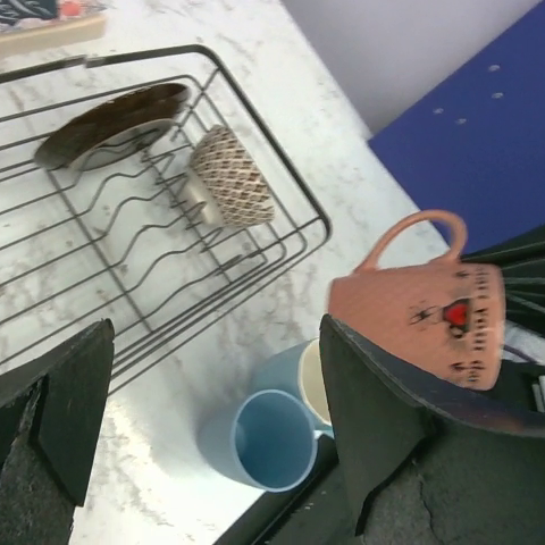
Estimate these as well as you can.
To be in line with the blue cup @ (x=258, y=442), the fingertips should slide 4 cm to the right.
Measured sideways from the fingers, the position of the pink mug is 11 cm to the right.
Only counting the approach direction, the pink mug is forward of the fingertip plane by 5 cm.
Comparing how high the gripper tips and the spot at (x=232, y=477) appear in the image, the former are higher.
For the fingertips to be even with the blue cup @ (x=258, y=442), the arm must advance 7 cm.
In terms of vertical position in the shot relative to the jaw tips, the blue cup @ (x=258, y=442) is further down.
